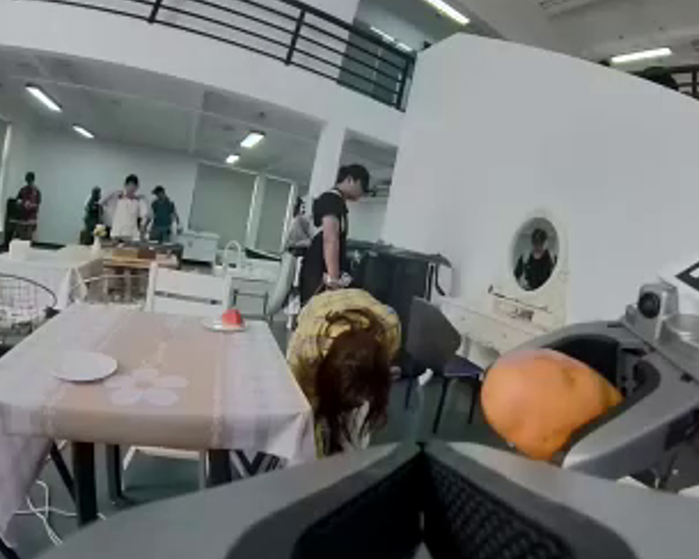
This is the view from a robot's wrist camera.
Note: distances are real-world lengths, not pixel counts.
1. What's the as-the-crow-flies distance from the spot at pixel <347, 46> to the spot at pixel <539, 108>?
Approximately 8 ft.
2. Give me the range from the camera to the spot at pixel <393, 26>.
Approximately 17 ft.
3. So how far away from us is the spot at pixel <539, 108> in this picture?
Approximately 8 ft.
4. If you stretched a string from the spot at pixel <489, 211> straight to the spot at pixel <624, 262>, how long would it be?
Approximately 4 ft.
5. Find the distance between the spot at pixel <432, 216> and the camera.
Approximately 11 ft.
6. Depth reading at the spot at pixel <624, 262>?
Approximately 6 ft.
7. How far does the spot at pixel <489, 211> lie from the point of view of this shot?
Approximately 9 ft.
